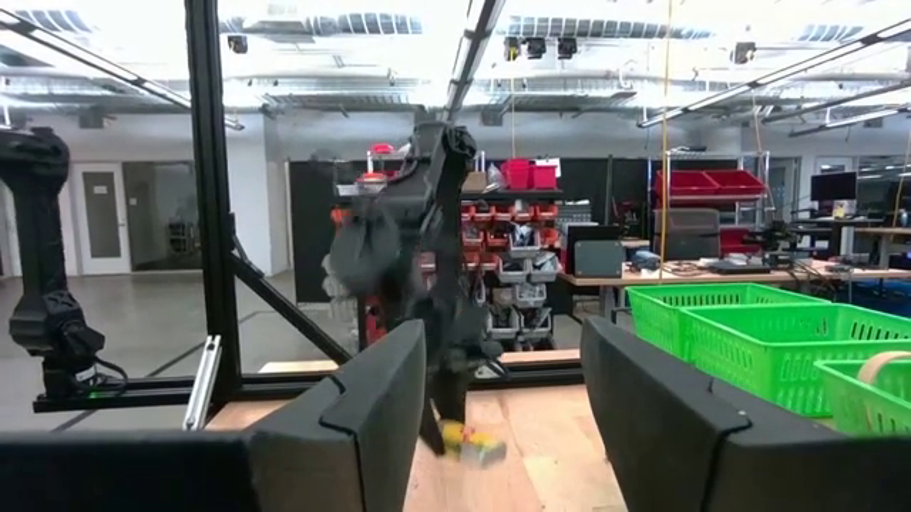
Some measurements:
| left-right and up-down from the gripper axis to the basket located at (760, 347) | right 0.191 m, then down 0.108 m |
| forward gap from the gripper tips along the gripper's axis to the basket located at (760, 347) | 0.169 m |
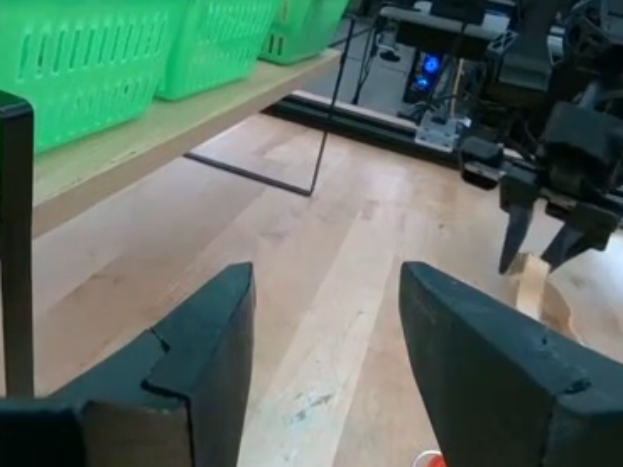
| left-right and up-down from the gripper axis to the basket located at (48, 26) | left 0.077 m, then up 0.045 m |
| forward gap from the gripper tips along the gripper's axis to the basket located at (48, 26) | 0.066 m |
